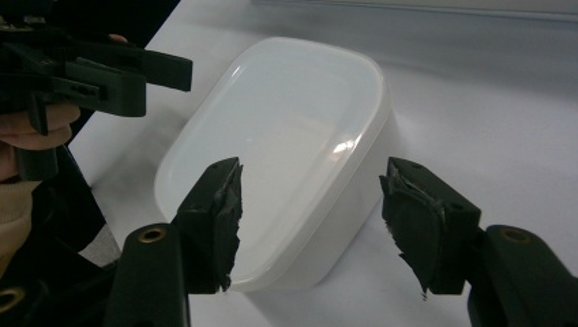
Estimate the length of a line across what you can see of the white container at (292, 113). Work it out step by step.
Physical size ≈ 12.1 cm
Edge pixels: (204, 103), (363, 219)
Size in pixels = √((363 - 204)² + (219 - 103)²) = 197 px
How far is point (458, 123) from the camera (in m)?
0.167
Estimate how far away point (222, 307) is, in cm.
19.8
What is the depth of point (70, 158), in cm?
40.7
